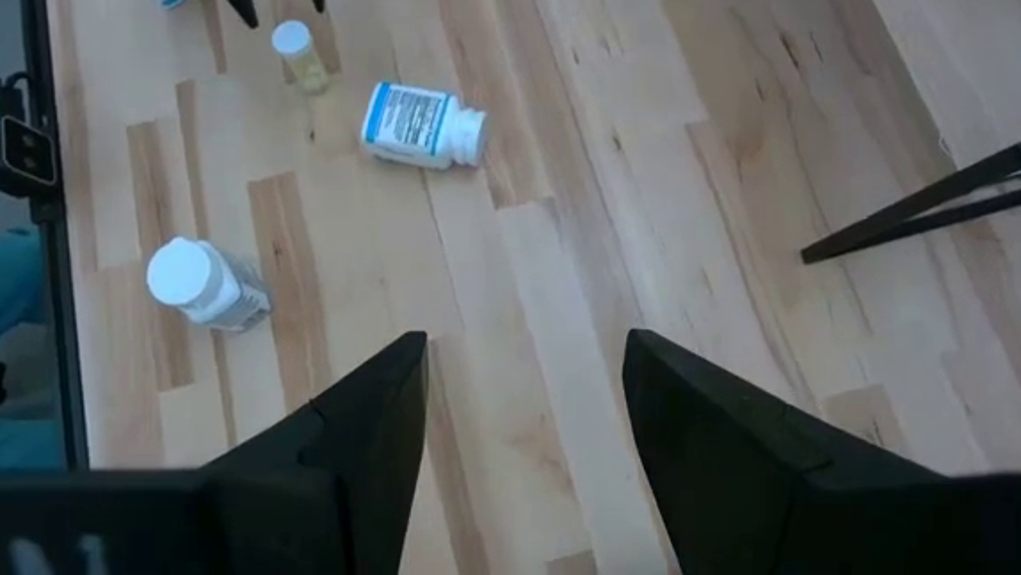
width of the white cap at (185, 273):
4.0 cm
